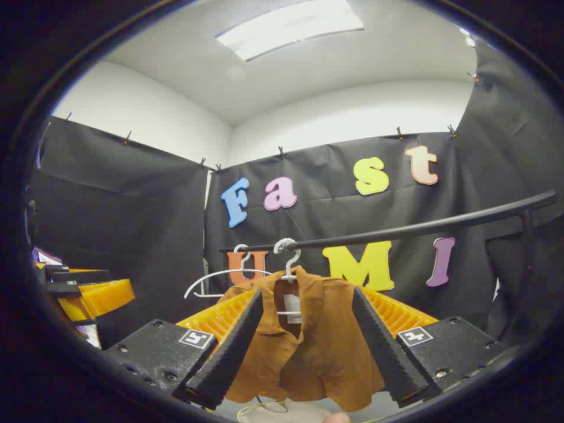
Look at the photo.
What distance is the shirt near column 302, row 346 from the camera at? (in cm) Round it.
That's 29 centimeters.

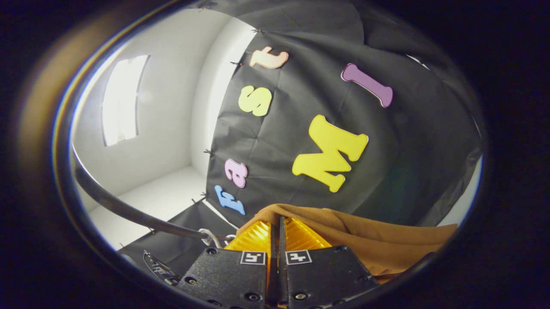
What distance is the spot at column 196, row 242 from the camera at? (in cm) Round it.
That's 80 centimeters.

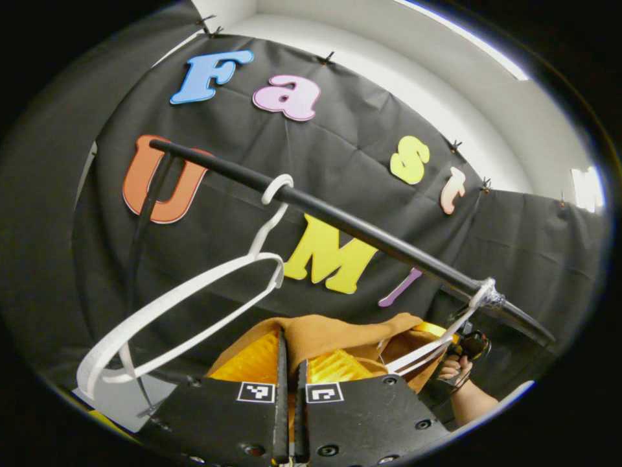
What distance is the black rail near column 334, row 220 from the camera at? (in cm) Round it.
That's 16 centimeters.

